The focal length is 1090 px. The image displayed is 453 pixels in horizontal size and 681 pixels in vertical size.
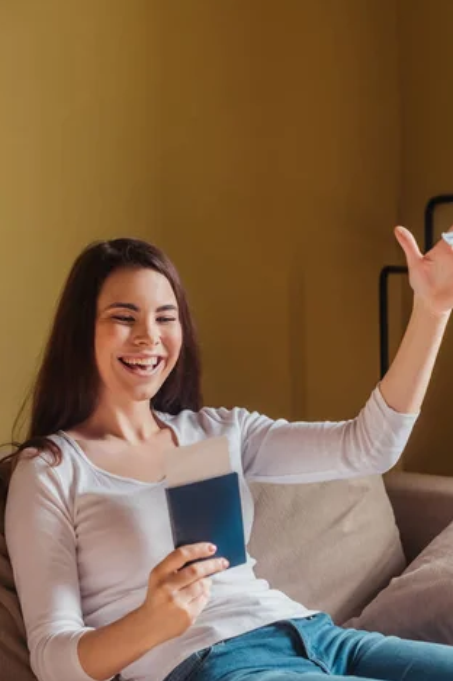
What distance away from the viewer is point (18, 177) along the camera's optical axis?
236 centimetres

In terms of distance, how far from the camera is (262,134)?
296 cm

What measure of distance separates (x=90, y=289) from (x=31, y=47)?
0.79 meters

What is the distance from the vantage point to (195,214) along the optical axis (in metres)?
2.77

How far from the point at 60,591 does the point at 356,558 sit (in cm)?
84

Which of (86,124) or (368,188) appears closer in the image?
(86,124)

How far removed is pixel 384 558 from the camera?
2.27m

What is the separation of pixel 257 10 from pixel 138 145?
61 centimetres

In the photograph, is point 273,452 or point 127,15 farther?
point 127,15

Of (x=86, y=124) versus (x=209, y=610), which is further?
(x=86, y=124)

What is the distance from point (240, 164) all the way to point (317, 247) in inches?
15.1

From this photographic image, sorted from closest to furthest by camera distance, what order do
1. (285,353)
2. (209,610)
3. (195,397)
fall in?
(209,610), (195,397), (285,353)

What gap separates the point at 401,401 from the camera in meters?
1.77

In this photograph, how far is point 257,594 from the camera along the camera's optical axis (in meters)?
1.72

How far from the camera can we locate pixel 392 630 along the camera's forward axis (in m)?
2.04

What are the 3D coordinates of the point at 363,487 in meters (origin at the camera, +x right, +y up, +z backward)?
(0.30, -0.32, -2.33)

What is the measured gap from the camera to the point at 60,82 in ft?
8.03

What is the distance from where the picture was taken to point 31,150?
239cm

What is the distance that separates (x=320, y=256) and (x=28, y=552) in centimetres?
173

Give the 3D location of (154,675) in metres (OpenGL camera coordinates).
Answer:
(-0.11, -0.50, -1.61)

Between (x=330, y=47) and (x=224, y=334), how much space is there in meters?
0.96

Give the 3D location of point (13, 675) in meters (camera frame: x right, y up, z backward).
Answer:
(-0.33, -0.52, -1.69)

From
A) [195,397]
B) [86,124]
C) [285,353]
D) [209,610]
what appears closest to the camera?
[209,610]
